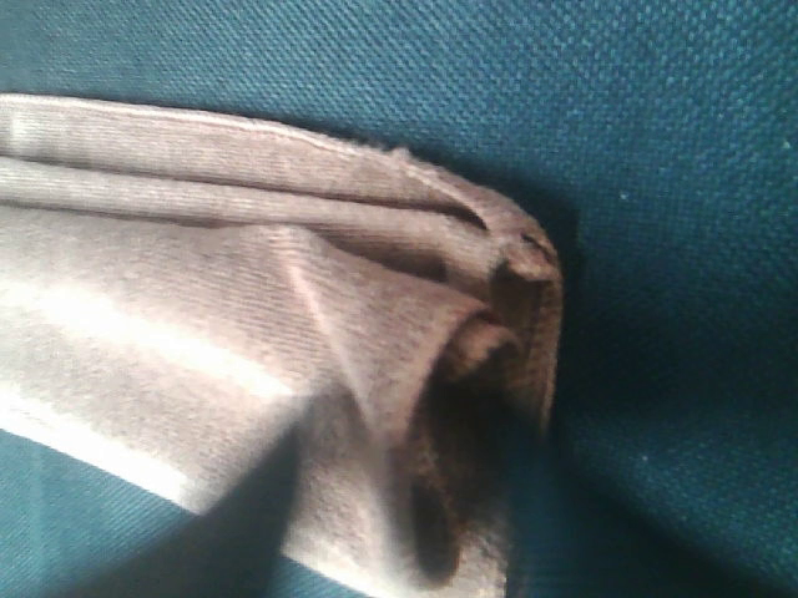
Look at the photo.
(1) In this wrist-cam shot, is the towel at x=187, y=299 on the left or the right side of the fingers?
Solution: Left.
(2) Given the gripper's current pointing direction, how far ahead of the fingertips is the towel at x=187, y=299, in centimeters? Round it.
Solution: 2cm.
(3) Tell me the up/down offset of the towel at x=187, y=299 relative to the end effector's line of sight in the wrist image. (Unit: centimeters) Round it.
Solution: Up: 2cm.
